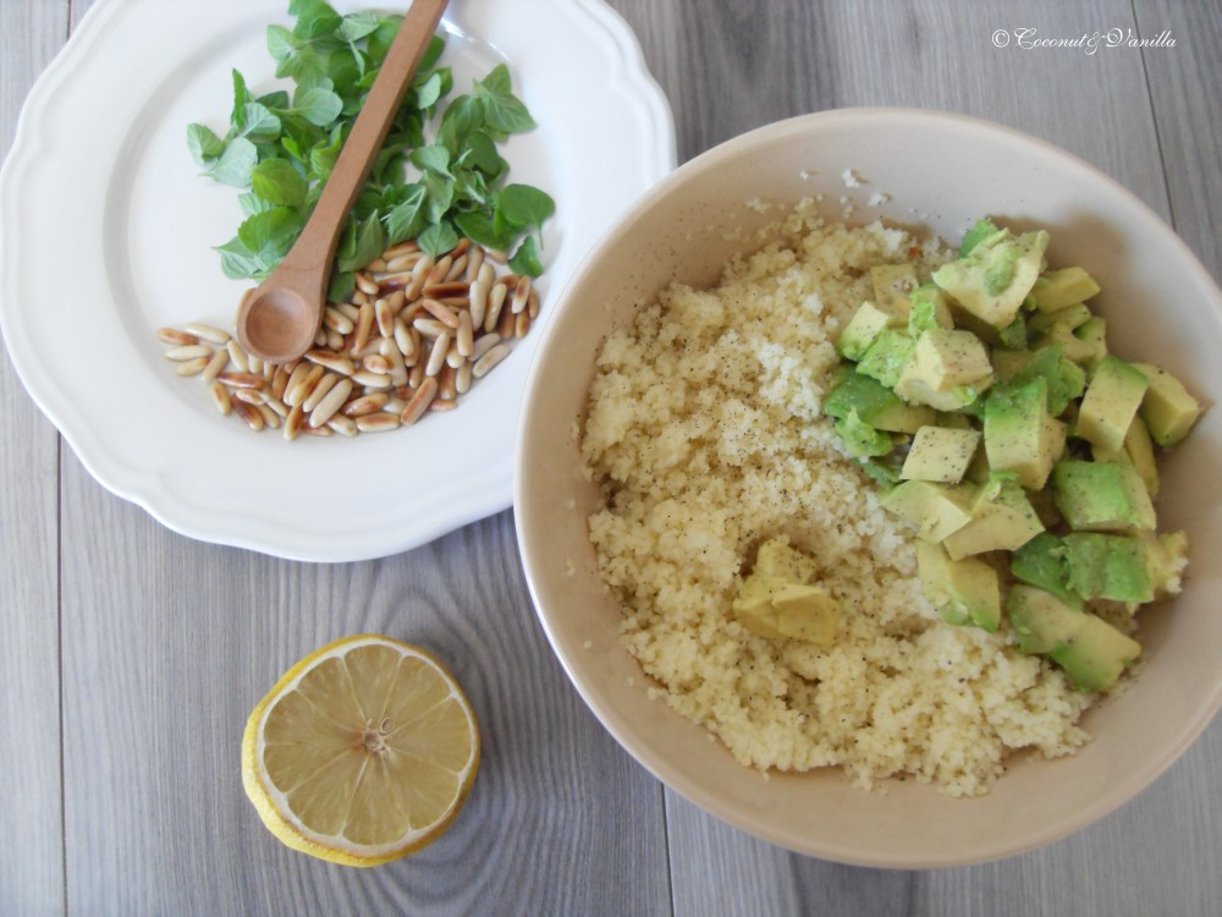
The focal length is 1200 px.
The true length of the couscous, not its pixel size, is 14.3 centimetres.
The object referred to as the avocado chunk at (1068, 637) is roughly 3.2 centimetres long.
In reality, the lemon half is 5.8 centimetres wide.
